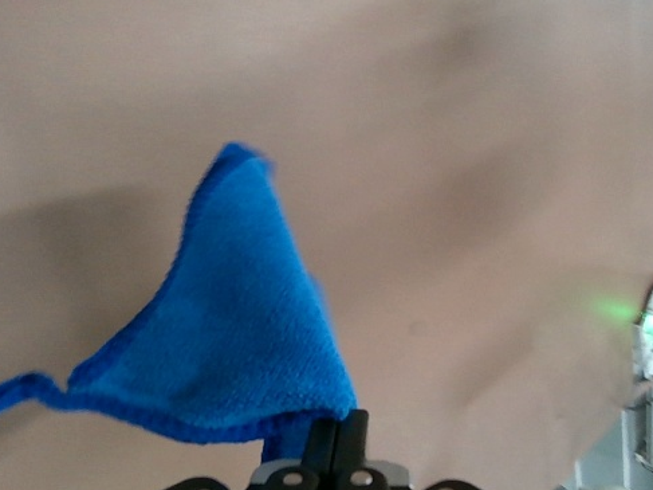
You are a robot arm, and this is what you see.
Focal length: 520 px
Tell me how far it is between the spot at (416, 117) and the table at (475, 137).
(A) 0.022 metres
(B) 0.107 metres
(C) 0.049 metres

B

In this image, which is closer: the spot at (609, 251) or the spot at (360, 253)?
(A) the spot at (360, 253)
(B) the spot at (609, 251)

A

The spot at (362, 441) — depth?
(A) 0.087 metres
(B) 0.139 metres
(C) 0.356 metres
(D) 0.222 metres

B

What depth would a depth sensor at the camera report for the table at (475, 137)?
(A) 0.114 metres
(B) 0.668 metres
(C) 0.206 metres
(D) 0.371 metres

B

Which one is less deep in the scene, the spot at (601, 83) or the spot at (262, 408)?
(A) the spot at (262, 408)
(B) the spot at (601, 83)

A

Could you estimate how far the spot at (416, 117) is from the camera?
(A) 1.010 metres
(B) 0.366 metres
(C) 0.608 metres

C

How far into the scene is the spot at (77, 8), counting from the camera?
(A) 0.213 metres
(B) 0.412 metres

B

